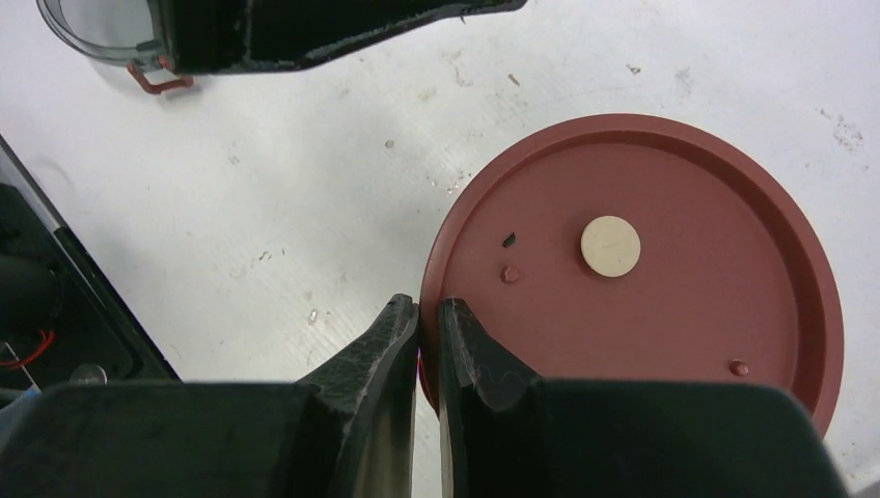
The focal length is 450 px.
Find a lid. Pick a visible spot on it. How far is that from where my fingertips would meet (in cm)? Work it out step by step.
Where the fingertips would meet: pixel (427, 303), depth ≈ 14.9 cm
Lid: pixel (628, 254), depth ≈ 15.8 cm
Forward = object depth - fingertip depth = 15.8 - 14.9 = 0.9 cm
Right of the fingertips ≈ 7.0 cm
Down from the fingertips ≈ -1.6 cm
Distance = √(forward² + right² + down²) = √(0.9² + 7.0² + (-1.6)²) = 7.2 cm
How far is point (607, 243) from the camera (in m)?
0.16
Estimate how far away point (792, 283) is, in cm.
16.1
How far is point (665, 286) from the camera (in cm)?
16.2
